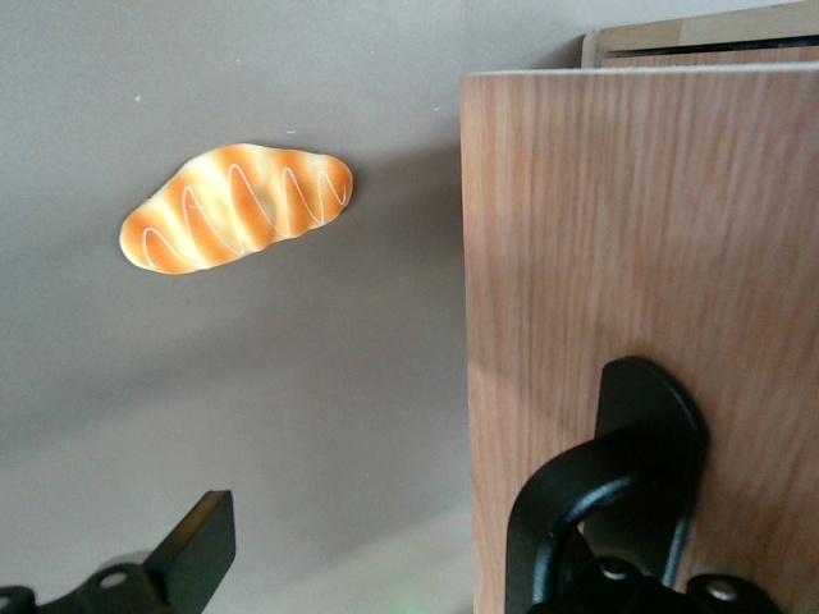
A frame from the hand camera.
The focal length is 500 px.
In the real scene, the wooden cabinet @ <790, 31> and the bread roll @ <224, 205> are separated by 29.6 cm, point to point.
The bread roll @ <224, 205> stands 4.1 cm high.
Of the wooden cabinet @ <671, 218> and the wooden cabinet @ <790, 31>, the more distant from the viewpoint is the wooden cabinet @ <790, 31>.
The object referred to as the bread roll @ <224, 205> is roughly 13.4 cm long.
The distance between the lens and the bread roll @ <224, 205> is 27.5 cm.
